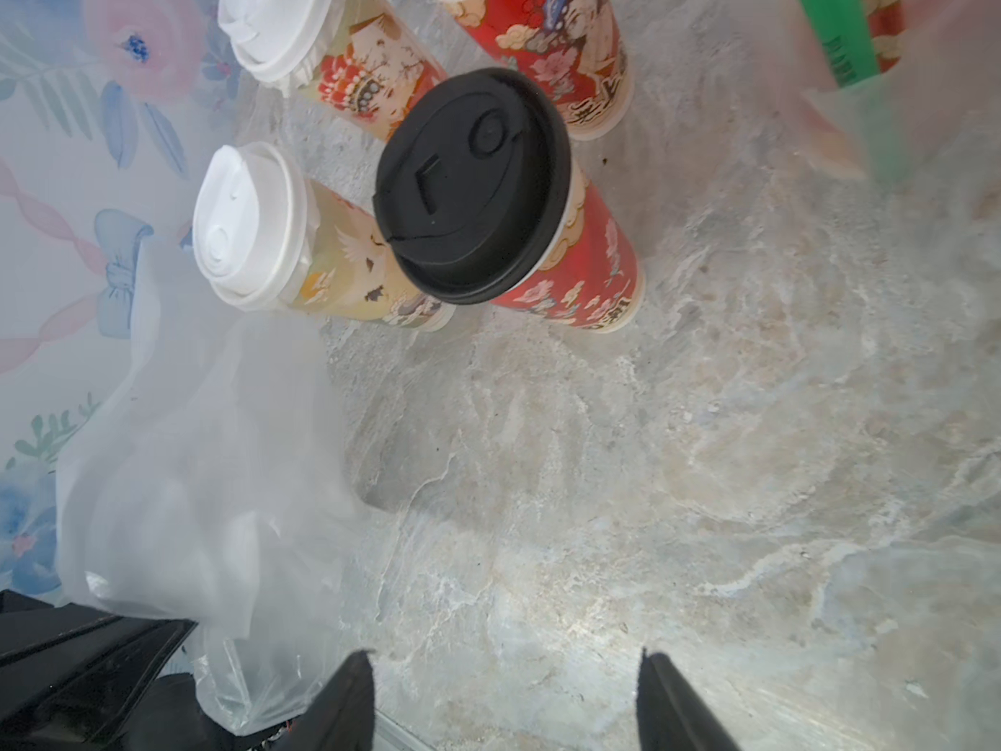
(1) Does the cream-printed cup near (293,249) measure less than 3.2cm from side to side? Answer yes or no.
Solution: No
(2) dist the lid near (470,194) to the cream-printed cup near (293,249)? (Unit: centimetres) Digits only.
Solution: 13.2
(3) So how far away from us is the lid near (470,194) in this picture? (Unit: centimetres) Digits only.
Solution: 18.7
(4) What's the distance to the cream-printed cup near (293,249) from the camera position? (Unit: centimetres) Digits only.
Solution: 26.8
